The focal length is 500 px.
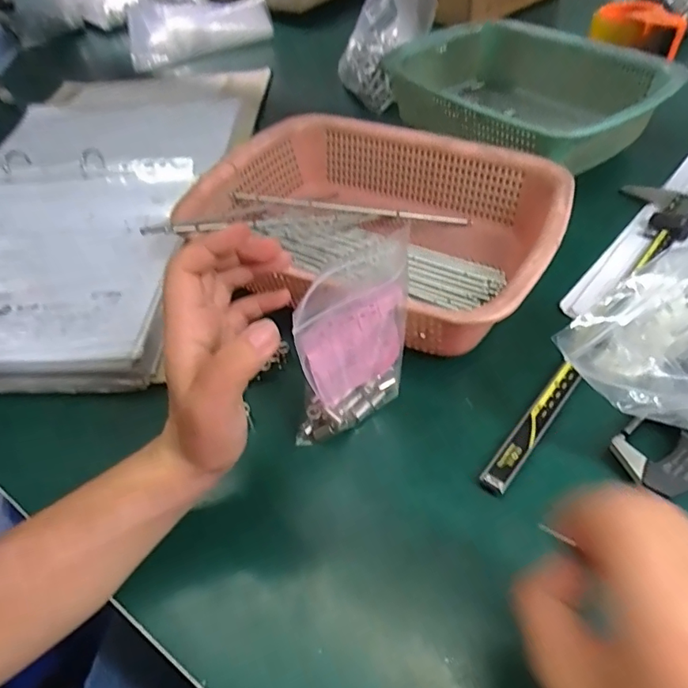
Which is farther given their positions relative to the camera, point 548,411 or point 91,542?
point 548,411

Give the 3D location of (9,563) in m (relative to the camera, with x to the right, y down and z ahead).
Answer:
(-0.172, 0.113, 0.261)

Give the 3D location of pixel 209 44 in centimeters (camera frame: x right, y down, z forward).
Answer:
(-20.5, -45.8, 75.8)

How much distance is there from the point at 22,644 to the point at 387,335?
10.19 inches

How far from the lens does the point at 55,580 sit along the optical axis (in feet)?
0.86

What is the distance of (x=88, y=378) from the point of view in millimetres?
373

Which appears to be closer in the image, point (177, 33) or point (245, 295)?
point (245, 295)

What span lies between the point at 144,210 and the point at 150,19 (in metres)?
0.50

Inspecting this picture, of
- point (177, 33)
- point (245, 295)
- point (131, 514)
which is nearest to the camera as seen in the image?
point (131, 514)

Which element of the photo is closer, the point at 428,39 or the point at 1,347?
the point at 1,347

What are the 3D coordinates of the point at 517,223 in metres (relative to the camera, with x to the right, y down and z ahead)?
(0.163, -0.113, 0.463)

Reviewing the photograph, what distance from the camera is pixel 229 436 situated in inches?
9.54

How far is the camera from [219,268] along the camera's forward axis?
0.914 ft

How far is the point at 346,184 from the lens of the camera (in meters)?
0.53

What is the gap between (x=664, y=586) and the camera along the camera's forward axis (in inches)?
5.78

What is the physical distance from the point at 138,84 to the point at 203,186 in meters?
0.41

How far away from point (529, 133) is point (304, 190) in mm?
233

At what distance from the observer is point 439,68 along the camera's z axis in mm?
634

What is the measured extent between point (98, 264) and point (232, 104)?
34.8cm

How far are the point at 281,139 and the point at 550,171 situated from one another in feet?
0.85

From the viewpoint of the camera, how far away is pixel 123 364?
0.36m

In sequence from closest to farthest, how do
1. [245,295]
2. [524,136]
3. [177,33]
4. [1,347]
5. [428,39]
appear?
[245,295] < [1,347] < [524,136] < [428,39] < [177,33]

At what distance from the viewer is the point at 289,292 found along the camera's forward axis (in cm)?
30.8
